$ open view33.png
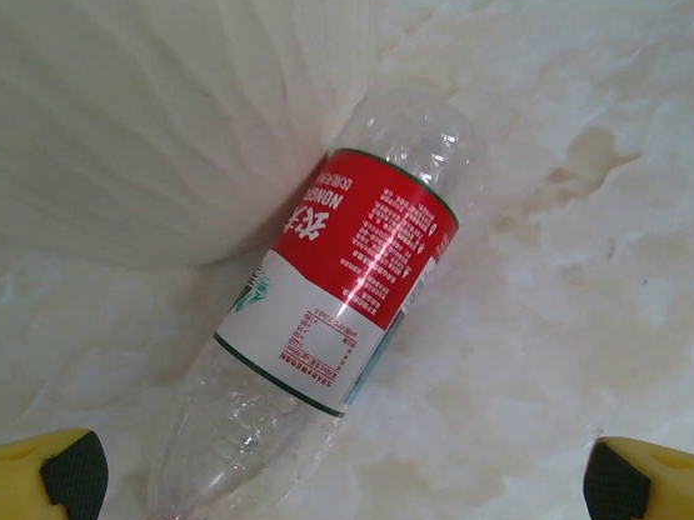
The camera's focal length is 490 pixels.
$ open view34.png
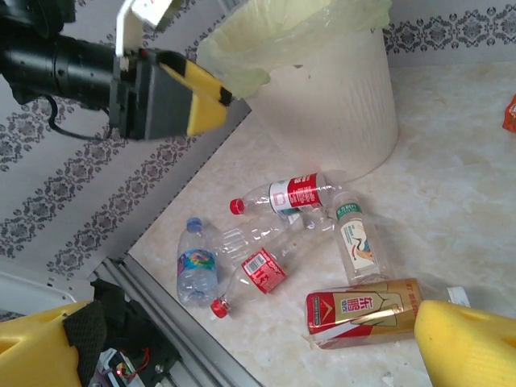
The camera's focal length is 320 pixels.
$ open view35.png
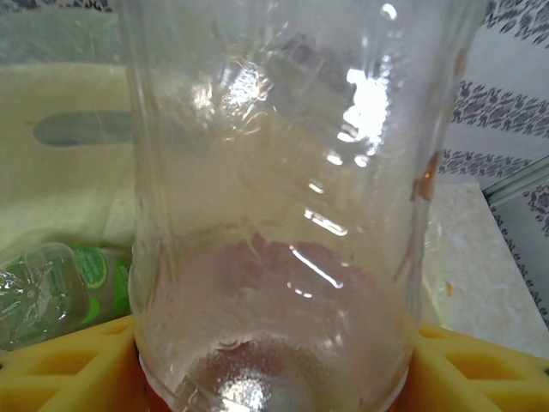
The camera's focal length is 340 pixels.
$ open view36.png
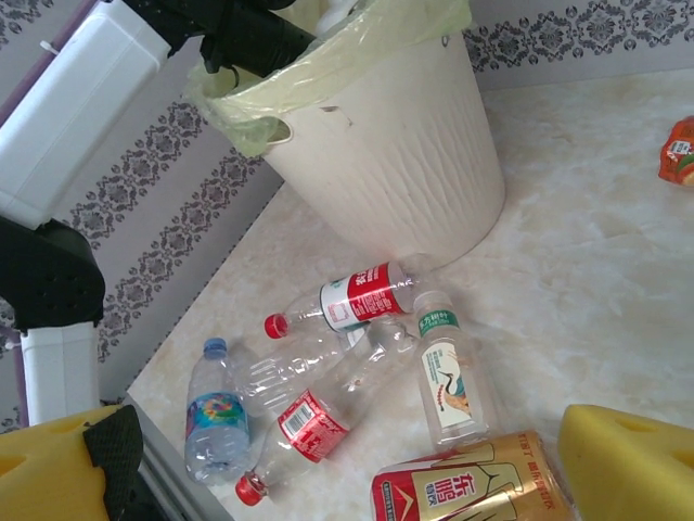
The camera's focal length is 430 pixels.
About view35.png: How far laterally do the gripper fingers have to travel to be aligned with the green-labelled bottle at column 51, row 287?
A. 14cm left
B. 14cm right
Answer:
A
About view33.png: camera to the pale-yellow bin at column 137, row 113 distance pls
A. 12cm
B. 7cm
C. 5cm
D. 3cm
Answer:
A
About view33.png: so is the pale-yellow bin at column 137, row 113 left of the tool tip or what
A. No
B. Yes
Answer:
B
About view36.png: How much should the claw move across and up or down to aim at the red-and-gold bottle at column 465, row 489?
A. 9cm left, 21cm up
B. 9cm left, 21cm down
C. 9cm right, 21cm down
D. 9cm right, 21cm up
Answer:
C
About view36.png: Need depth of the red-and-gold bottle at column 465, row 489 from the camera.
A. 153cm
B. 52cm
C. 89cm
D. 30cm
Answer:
D
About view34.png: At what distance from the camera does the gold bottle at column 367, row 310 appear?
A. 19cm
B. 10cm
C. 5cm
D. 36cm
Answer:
D
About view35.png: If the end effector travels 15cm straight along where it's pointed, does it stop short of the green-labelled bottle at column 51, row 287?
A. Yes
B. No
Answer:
B
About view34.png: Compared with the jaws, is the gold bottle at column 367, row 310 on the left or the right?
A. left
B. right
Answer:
B
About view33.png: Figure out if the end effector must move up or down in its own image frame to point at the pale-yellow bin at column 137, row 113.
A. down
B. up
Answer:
B
